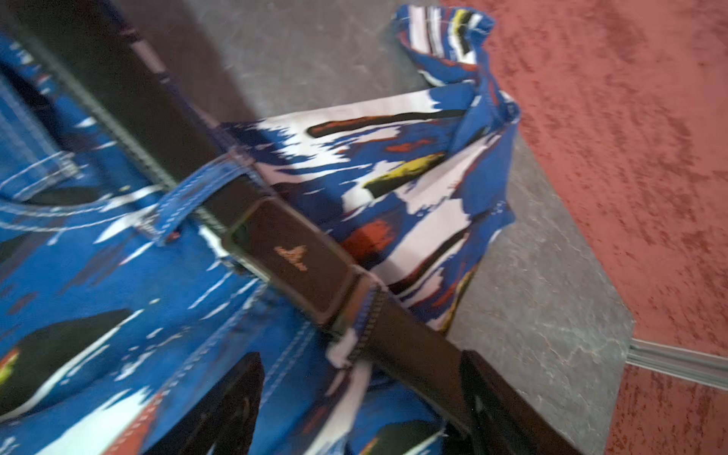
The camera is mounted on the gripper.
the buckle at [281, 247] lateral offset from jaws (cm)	left by 4.8
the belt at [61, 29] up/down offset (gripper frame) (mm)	up by 111
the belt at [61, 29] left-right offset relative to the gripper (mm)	left by 144
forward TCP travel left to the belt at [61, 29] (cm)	8.4
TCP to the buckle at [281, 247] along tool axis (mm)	68
